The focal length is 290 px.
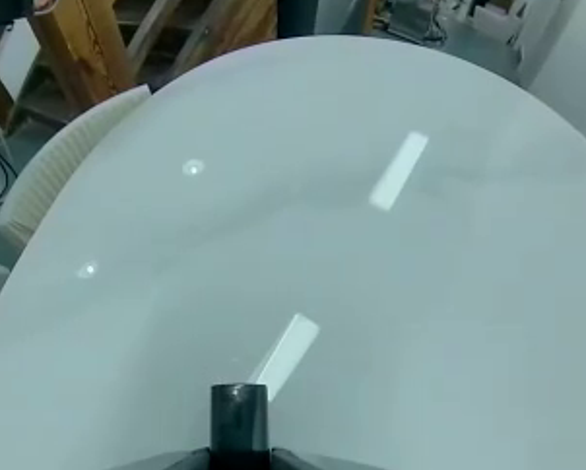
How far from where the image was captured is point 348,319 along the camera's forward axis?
0.414 feet

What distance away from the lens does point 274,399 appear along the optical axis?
0.104 meters

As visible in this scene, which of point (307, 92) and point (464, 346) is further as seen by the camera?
point (307, 92)

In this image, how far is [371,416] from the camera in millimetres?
103

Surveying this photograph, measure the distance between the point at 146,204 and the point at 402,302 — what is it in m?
0.143

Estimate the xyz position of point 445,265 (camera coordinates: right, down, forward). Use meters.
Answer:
(0.079, 0.013, 0.148)

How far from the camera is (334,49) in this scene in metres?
0.275

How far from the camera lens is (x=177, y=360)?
10.9 centimetres

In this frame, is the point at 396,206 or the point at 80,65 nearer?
the point at 396,206

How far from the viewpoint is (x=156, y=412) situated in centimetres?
9.5

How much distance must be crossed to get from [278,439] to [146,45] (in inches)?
40.69

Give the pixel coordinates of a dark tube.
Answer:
(237, 426)

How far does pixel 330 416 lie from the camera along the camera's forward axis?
10.2 centimetres

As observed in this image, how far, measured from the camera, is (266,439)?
0.299 feet

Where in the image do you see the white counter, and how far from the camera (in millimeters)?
(441, 208), 169 millimeters

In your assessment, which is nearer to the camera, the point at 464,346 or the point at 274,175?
the point at 464,346

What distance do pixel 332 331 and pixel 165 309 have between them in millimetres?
76

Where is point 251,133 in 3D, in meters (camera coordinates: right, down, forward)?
(-0.026, -0.067, 0.192)

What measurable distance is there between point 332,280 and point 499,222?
0.388 feet
